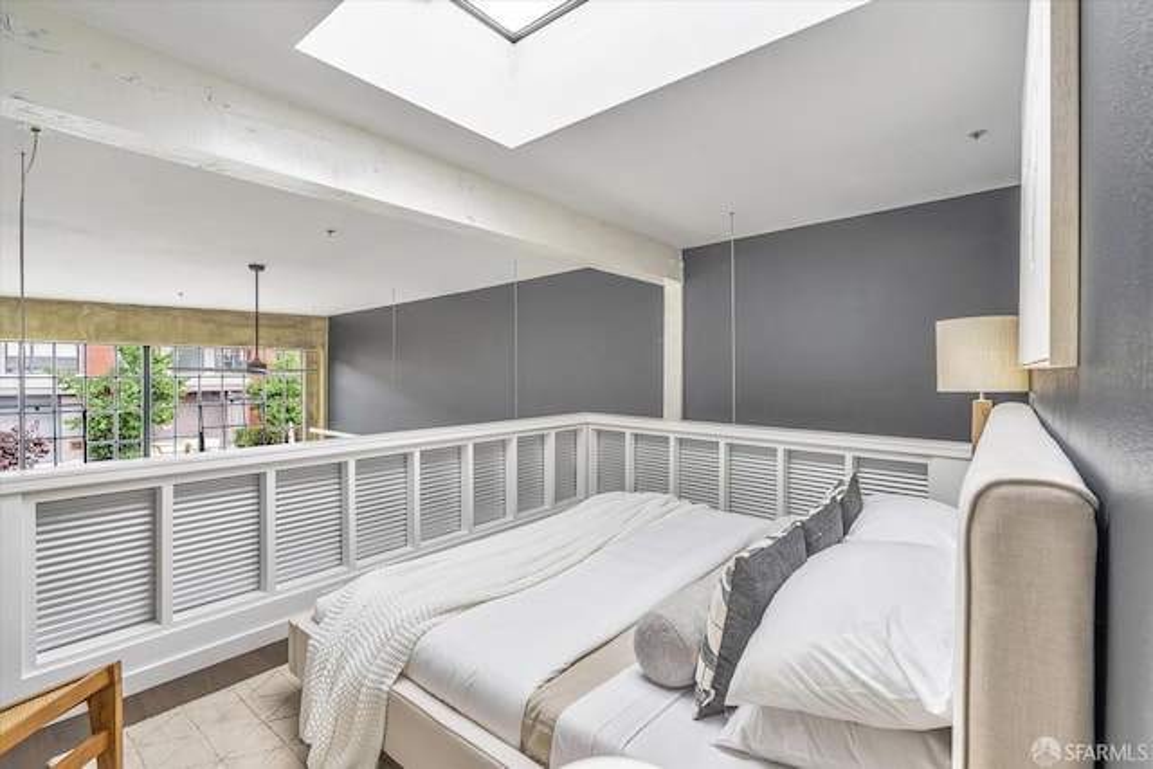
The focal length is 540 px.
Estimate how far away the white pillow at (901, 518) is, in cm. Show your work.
Edge pixels: (855, 519), (957, 528)
Physical size ~ 34.4 cm
Size in pixels = sqrt((957 - 855)**2 + (528 - 519)**2) = 102 px
Depth = focal length * physical size / size in pixels = 540 * 34.4 / 102 = 182.1 cm
